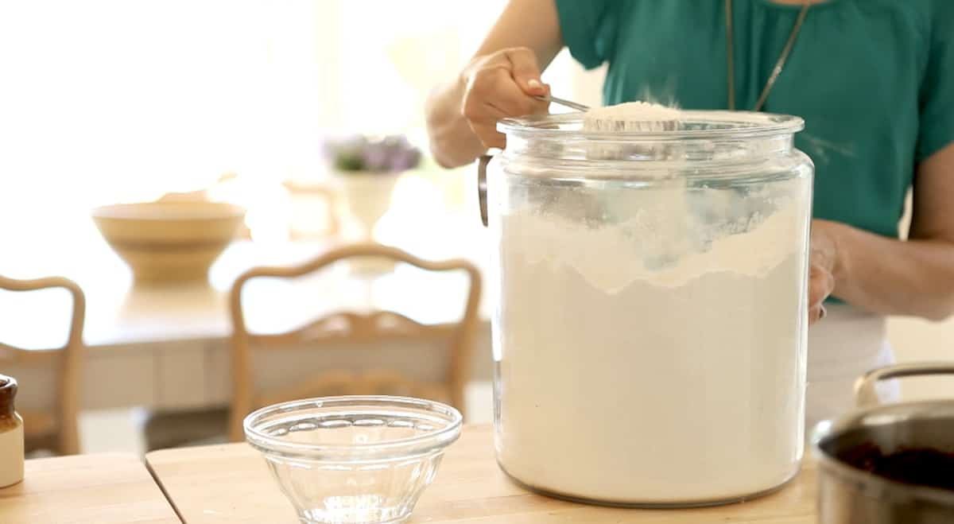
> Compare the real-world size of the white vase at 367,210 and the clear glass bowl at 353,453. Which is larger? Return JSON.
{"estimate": "white vase"}
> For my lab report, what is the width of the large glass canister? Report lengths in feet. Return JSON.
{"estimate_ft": 0.8}
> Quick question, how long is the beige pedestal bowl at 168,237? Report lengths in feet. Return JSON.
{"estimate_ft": 0.8}
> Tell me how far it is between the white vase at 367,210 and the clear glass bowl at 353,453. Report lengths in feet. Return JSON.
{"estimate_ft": 8.9}
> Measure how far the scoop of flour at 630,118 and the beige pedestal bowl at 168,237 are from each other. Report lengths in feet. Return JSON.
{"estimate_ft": 7.2}
